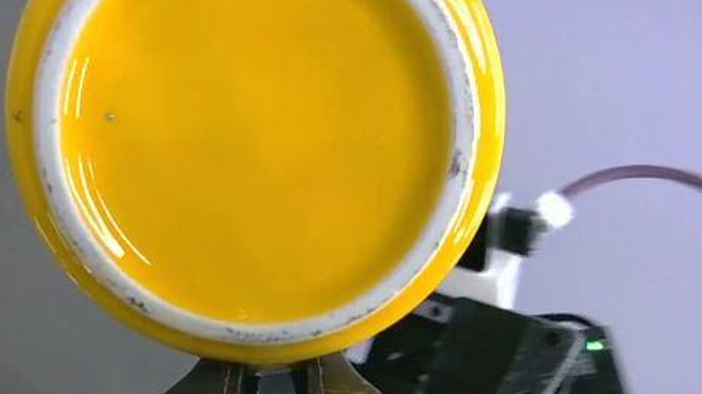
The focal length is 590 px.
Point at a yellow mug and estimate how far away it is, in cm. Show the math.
Position in the image: (257, 101)
Opposite edges: (8, 131), (503, 131)
Apparent span = 503 - 8 = 495 px
Real span ~ 7.7 cm
Depth = focal length * real span / apparent span = 590 * 7.7 / 495 = 9.2 cm
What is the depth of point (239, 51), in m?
0.086
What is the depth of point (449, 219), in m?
0.093
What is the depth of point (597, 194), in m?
0.621
